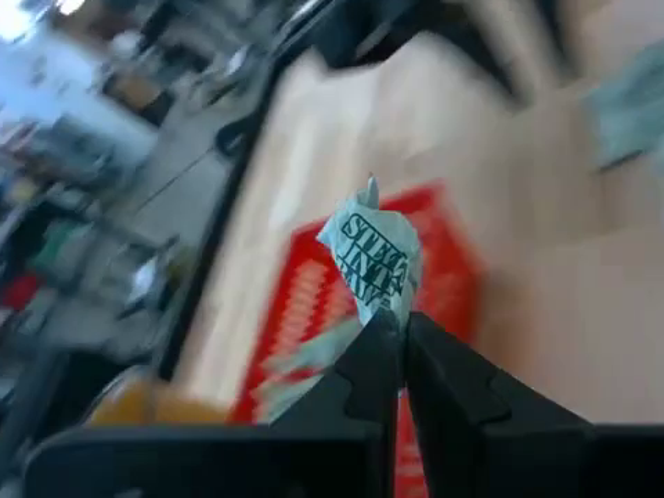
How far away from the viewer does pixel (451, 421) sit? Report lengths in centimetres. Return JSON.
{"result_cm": 6.7}

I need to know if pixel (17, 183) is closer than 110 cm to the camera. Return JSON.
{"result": false}

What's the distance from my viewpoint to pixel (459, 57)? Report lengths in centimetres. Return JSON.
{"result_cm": 22.0}

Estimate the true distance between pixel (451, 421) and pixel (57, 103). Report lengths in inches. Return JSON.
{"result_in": 186.6}

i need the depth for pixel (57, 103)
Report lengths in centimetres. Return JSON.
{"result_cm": 397.4}

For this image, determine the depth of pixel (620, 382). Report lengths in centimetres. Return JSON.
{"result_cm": 15.6}

